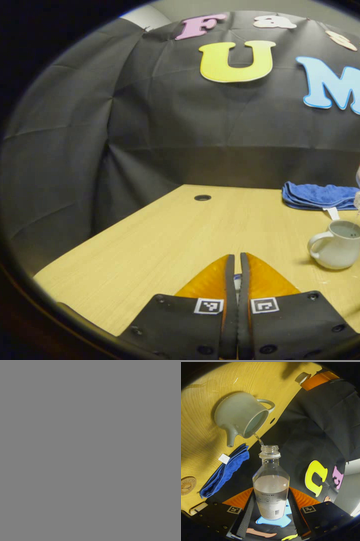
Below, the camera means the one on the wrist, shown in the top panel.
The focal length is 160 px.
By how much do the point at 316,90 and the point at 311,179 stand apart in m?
0.434

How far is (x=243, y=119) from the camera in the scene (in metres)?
0.526

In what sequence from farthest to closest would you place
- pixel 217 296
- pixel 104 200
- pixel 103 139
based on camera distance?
pixel 104 200 > pixel 103 139 > pixel 217 296

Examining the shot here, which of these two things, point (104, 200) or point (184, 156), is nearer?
point (184, 156)

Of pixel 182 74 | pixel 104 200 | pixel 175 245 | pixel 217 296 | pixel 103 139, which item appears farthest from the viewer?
pixel 104 200

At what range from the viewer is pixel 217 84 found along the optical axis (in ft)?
1.725

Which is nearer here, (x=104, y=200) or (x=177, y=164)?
(x=177, y=164)

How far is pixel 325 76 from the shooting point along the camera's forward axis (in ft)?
1.047

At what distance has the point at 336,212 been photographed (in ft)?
0.847

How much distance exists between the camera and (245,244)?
0.251 m

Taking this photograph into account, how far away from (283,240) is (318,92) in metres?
0.649

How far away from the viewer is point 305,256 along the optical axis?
174mm

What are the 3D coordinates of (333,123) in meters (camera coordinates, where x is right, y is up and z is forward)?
(0.560, 0.271, 0.369)

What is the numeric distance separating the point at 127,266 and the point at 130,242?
0.260ft

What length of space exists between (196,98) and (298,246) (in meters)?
0.647

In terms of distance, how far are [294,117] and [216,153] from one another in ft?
1.136

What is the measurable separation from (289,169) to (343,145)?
0.268m

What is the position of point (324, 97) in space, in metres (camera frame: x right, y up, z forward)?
(0.522, 0.398, 0.356)

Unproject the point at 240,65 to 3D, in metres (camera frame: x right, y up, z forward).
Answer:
(0.187, 0.544, 0.468)

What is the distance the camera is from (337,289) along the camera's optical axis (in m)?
0.078

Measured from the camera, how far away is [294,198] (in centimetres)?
37.5

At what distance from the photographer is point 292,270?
15.4 cm

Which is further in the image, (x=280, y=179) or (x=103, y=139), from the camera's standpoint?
(x=103, y=139)
